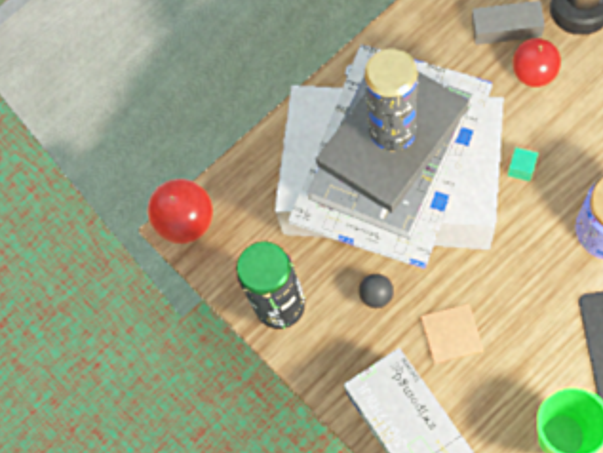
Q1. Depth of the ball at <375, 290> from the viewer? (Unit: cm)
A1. Roughly 115.4 cm.

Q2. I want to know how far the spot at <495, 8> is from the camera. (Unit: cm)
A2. The spot at <495, 8> sits about 128.8 cm away.

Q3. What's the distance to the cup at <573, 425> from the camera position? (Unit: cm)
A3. Maybe 111.1 cm.

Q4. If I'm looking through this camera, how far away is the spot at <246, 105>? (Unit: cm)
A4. It's 172.6 cm away.

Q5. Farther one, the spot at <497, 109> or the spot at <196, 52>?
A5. The spot at <196, 52> is further away.

